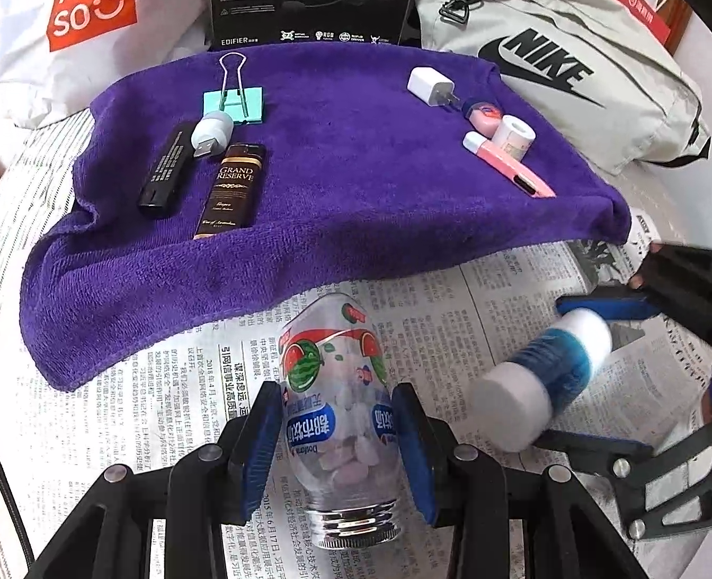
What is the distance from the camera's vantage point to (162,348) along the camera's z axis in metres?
0.121

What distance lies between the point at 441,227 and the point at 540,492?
10.8 centimetres

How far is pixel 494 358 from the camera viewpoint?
0.144 m

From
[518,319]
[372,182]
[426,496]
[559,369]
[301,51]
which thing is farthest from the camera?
[301,51]

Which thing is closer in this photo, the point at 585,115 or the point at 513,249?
the point at 513,249

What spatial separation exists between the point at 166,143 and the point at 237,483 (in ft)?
0.627

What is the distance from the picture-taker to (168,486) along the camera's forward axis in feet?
0.183

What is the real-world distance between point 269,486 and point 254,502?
41 millimetres

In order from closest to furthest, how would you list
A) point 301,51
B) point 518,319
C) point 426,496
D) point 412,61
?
point 426,496 → point 518,319 → point 301,51 → point 412,61

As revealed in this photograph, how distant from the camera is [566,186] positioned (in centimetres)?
20.6

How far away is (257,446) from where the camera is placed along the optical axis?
0.252 feet

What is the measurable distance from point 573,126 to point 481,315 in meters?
0.287

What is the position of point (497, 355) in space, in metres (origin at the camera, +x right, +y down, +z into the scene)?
(0.069, 0.031, 0.145)

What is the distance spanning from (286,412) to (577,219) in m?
0.202

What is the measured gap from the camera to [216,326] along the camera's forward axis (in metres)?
0.130

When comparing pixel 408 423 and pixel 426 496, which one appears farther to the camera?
pixel 408 423

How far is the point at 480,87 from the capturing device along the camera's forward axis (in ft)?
0.833

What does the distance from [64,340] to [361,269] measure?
135 millimetres

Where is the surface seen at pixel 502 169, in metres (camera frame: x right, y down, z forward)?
(0.106, -0.086, 0.206)

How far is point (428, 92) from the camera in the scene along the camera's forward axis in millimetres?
231

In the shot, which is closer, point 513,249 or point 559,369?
point 559,369

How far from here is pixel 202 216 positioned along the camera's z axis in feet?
0.456

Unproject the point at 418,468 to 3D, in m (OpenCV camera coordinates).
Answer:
(0.018, 0.048, 0.078)
